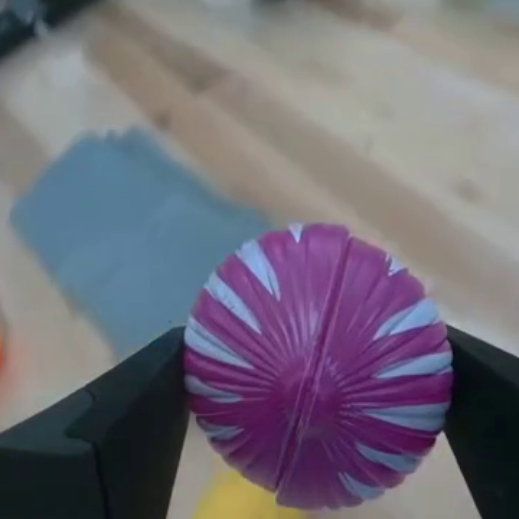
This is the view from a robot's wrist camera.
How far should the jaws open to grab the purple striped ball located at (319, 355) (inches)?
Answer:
~2.1 inches.
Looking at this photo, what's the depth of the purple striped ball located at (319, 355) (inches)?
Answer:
~3.2 inches.
